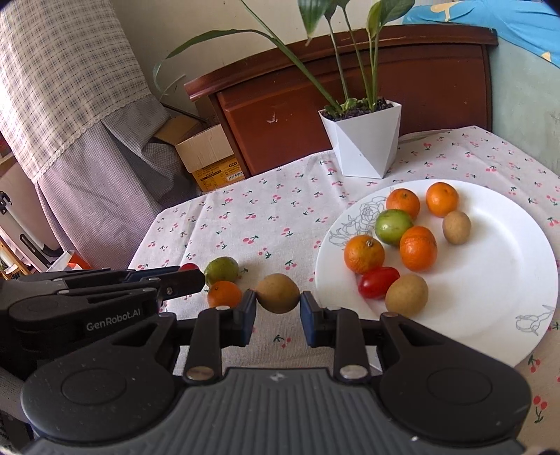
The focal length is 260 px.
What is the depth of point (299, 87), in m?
0.309
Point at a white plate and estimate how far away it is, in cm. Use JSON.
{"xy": [490, 280], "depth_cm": 14.0}
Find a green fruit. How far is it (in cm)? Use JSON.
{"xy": [221, 271], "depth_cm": 22.2}
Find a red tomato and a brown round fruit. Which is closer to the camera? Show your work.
Red tomato: at (379, 282), depth ~ 16.4 cm
Brown round fruit: at (277, 293), depth ~ 13.9 cm
Compare the depths: 13.9 < 16.4
Closer: brown round fruit
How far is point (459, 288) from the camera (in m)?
0.149
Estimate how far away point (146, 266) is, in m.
0.305
